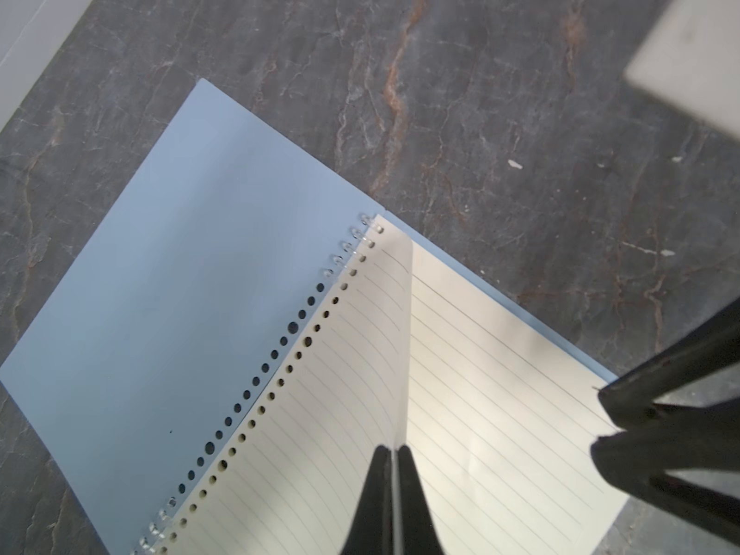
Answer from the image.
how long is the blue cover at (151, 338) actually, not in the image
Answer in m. approx. 0.264 meters
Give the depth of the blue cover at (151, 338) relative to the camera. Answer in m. approx. 0.213 meters
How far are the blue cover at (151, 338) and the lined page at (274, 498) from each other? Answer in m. approx. 0.131 meters
